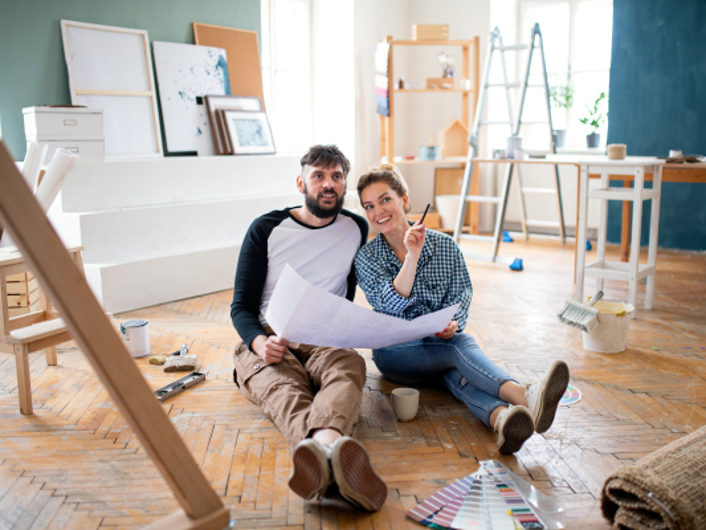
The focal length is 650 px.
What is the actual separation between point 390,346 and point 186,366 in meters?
0.96

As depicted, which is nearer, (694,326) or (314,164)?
(314,164)

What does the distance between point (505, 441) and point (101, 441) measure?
50.7 inches

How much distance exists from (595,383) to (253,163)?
3.29 metres

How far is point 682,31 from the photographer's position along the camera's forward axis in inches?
211

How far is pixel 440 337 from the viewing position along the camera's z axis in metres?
2.28

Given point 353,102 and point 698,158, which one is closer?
point 698,158

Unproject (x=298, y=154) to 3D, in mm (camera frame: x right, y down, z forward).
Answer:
(-467, -953, 5613)

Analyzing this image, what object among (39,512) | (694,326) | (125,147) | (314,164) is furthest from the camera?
(125,147)

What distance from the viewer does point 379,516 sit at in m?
1.66

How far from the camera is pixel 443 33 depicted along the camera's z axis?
594 centimetres

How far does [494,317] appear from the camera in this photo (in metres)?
3.63

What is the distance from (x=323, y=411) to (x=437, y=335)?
2.00 ft

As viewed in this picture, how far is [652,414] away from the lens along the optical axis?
227 cm

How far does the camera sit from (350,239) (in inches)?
98.0

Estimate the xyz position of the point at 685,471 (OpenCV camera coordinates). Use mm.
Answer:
(790, 490, 1528)

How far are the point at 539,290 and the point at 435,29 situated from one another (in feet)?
9.54

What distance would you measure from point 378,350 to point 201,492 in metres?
1.20

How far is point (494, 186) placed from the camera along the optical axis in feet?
22.3

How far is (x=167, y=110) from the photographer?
16.5ft

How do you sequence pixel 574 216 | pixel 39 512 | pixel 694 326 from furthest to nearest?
pixel 574 216 → pixel 694 326 → pixel 39 512

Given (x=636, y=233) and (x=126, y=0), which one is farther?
(x=126, y=0)

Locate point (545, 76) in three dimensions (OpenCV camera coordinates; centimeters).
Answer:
(151, -149, 509)
